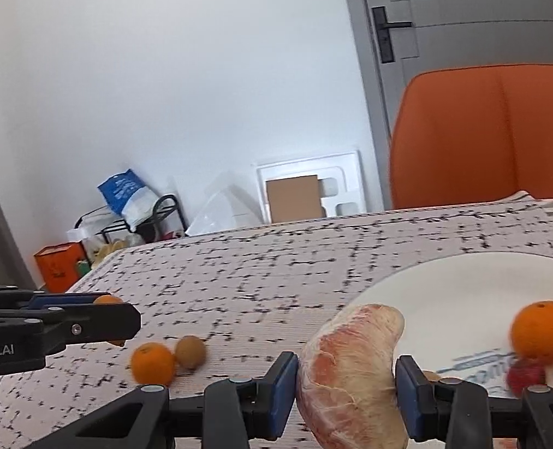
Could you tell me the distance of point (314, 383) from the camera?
0.12m

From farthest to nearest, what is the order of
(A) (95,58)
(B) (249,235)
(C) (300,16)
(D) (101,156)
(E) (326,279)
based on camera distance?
(D) (101,156)
(A) (95,58)
(C) (300,16)
(B) (249,235)
(E) (326,279)

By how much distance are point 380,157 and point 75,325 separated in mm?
1632

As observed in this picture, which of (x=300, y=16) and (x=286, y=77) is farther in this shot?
(x=286, y=77)

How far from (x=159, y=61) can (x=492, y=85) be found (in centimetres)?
159.6

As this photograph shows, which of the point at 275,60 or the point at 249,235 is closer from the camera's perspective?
the point at 249,235

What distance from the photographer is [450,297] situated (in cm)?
27.5

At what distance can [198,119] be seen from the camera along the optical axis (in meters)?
1.88

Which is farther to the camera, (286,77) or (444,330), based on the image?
(286,77)

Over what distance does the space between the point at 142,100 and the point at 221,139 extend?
484mm

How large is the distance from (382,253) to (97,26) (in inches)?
81.87

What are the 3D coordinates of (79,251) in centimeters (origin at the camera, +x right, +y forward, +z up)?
(-118.8, 223.7, -13.4)

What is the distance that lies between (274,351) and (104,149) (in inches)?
82.92

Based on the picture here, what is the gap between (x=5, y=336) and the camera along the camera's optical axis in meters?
0.12

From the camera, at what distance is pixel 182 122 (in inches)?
75.12

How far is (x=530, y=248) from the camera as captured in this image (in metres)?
0.33

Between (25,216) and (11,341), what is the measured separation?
2.90 meters

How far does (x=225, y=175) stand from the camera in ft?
6.39

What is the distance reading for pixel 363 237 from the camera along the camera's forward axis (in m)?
0.45

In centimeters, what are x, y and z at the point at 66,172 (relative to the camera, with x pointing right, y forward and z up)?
(-129.4, 224.6, 33.9)

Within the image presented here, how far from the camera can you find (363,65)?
1541 millimetres

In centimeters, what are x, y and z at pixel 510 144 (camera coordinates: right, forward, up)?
(42.5, 65.8, 15.9)

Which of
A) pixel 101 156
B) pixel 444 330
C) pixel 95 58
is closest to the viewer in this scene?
pixel 444 330
